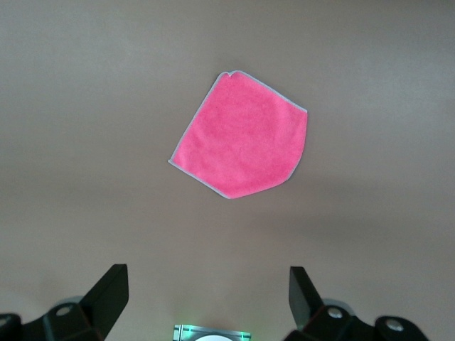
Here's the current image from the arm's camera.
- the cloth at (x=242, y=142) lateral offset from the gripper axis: right by 43 mm
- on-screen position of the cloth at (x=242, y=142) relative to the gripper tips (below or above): above
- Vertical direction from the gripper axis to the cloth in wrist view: up
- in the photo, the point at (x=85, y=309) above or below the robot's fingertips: below
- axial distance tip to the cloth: 423 mm
